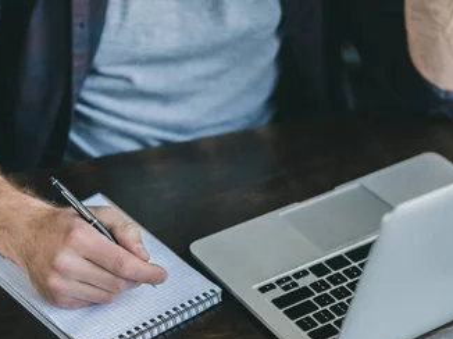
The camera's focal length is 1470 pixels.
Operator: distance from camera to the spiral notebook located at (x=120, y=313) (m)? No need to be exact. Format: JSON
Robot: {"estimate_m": 1.3}
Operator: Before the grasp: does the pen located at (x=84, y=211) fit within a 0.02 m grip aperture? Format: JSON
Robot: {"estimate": true}
